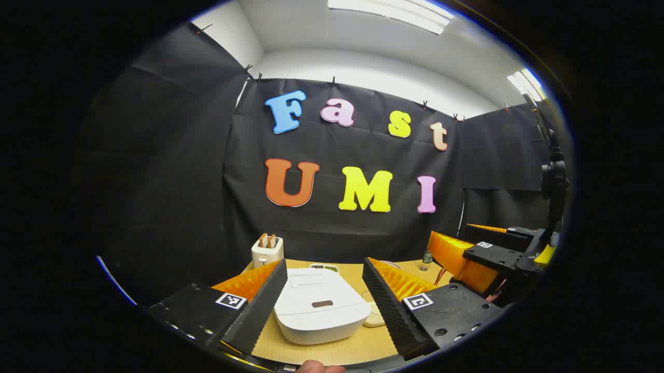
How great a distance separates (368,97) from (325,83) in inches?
12.42

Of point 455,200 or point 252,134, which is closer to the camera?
point 252,134

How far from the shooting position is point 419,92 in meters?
0.975

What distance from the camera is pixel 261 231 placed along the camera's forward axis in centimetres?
84.1

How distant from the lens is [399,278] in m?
0.098

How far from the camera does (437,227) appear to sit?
0.966 metres

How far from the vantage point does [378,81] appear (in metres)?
0.963

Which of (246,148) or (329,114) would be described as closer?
(246,148)

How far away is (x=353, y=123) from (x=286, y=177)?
551 millimetres

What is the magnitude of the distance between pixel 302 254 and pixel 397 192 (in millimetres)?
700

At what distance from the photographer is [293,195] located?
2.935 ft

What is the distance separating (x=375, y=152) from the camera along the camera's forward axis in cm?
95.5

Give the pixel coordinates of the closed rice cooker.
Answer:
[316, 311]

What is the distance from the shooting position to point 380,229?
37.20 inches

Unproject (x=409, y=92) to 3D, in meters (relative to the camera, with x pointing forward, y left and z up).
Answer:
(0.972, -0.604, 0.870)

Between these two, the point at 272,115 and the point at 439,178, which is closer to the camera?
the point at 272,115

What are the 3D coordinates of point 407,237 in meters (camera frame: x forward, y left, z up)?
(0.956, -0.488, -0.342)

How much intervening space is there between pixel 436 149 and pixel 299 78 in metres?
1.131
